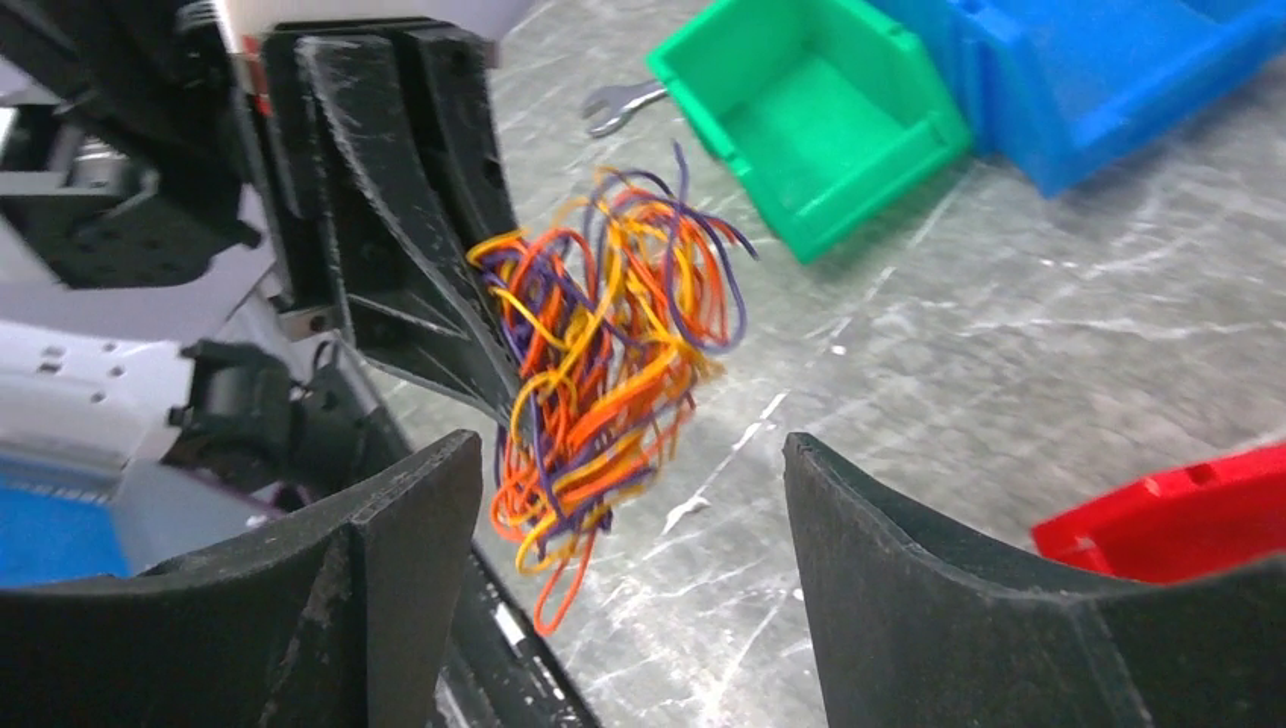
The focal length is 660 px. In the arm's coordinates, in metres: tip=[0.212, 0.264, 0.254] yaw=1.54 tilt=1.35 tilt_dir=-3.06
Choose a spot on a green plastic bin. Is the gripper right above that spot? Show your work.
Green plastic bin: pixel (801, 79)
Going straight down, the gripper lands at: (850, 578)
Offset right in the picture ≈ 0.012 m (measured in the arm's xy plane; from this camera angle, the point appears left of the landing spot)
Offset up in the picture ≈ 0.349 m
Picture right, in the arm's axes = (cos(yaw), sin(yaw)) = (cos(1.54), sin(1.54)) = (0.031, 1.000)
Picture up, in the arm's axes = (-sin(yaw), cos(yaw)) = (-1.000, 0.031)
Move = offset right · picture right + offset up · picture up = 0.012 · (0.031, 1.000) + 0.349 · (-1.000, 0.031) = (-0.349, 0.023) m
Target = tip + move = (0.212, 0.264) + (-0.349, 0.023) = (-0.137, 0.287) m
Distance to move = √((-0.349)² + 0.023²) = 0.350 m
Lined up (within 0.02 m)? 0.350 ≥ 0.02, so no
